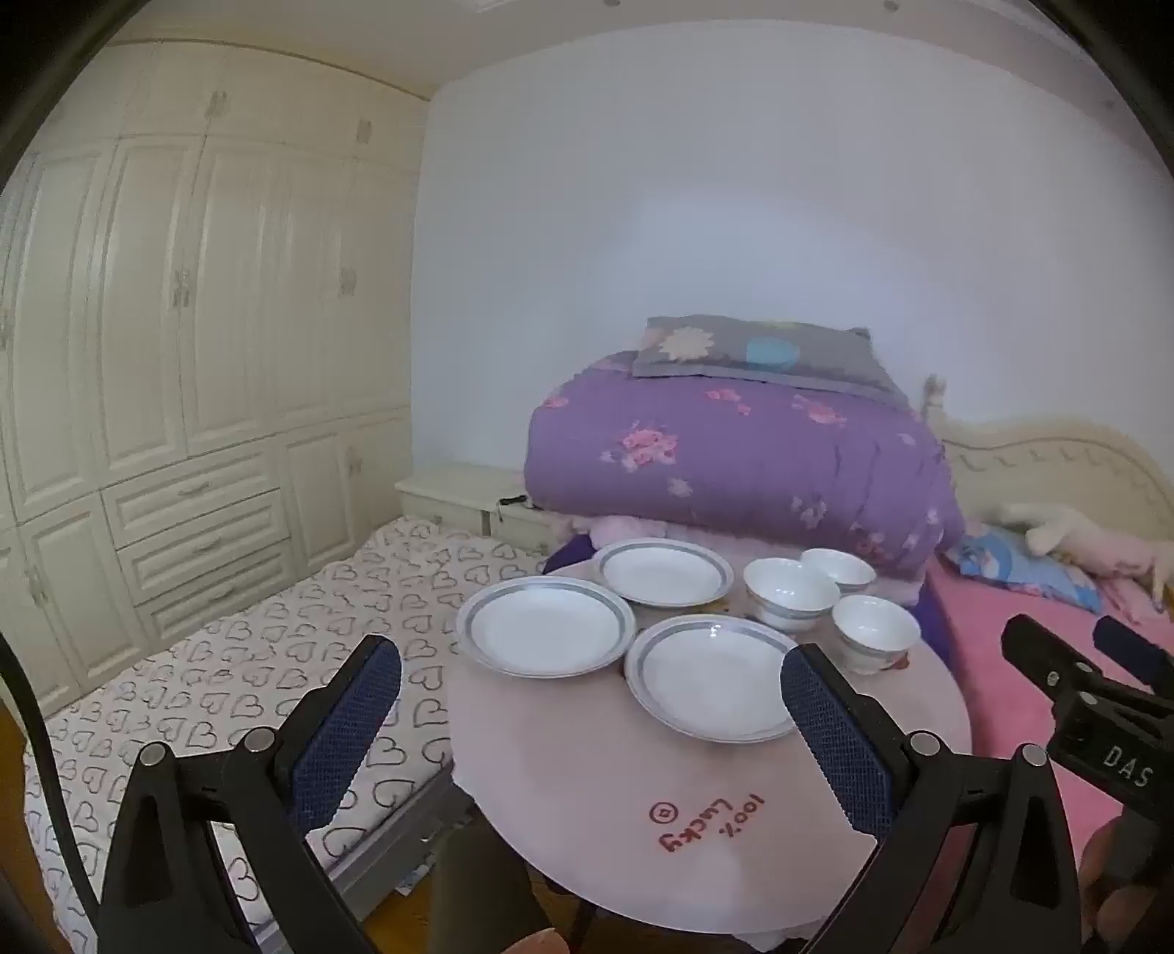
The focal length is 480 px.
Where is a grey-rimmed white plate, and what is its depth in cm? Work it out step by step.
Pixel: (536, 627)
Endpoints: (456, 627), (635, 627)
Apparent size = 635 - 456 = 179 px
Real size ≈ 16.4 cm
Depth = focal length · real size / apparent size = 480 · 16.4 / 179 = 44.0 cm
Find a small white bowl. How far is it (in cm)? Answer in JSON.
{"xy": [878, 630], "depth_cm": 44.3}
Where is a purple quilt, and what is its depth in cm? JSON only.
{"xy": [748, 459], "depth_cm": 79.5}
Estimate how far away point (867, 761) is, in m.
0.065
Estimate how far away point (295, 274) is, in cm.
127.6
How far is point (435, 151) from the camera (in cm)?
146.9
